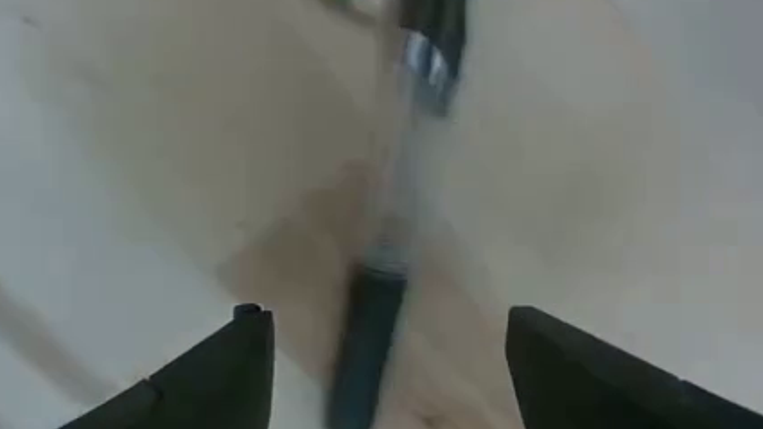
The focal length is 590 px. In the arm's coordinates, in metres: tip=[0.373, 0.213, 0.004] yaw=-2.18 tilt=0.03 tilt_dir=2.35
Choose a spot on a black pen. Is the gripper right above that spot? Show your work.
Black pen: at (401, 191)
Going straight down, the gripper lands at: (390, 299)
Error right in the image ≈ 0.001 m
Error up in the image ≈ 0.021 m
Image right, in the arm's axes = (cos(yaw), sin(yaw)) = (cos(-2.18), sin(-2.18)) = (-0.572, -0.820)
Image up, in the arm's axes = (-sin(yaw), cos(yaw)) = (0.820, -0.572)
Move = error right · image right + error up · image up = 0.001 · (-0.572, -0.820) + 0.021 · (0.820, -0.572) = (0.017, -0.013) m
Goal = tip + move = (0.373, 0.213) + (0.017, -0.013) = (0.390, 0.200) m
Distance to move = √(0.017² + (-0.013)²) = 0.021 m
Lined up (within 0.02 m)? 0.021 ≥ 0.02, so no
